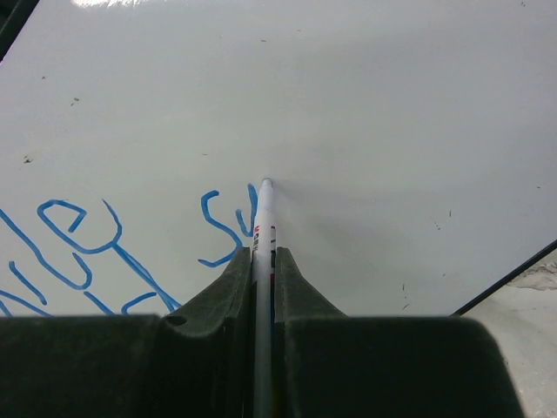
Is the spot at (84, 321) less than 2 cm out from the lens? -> no
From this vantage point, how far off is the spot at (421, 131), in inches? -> The camera is 7.0 in from the spot at (421, 131).
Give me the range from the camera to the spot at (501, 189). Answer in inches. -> That's 7.8 in.
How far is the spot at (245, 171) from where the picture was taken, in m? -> Depth: 0.181 m.
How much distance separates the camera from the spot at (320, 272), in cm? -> Close to 21.4 cm.
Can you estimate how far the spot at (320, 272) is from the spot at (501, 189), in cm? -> About 11.7 cm.
